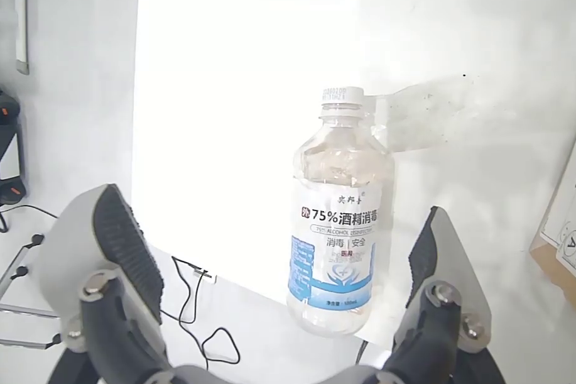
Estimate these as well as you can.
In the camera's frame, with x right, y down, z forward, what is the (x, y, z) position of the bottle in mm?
(42, -18, 196)
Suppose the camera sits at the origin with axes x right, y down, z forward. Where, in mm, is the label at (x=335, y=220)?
(38, 17, 203)
